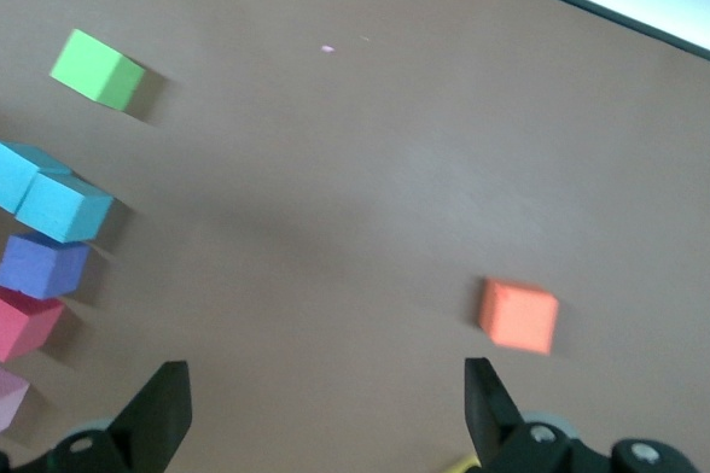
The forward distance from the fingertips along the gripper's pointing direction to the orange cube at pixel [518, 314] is 314 millimetres.
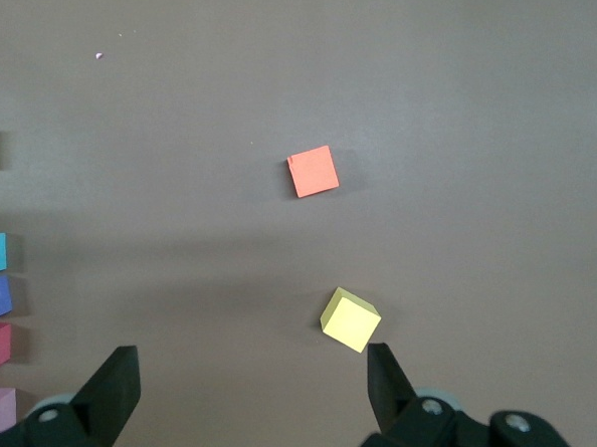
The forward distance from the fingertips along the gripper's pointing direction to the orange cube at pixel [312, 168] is 384 millimetres.
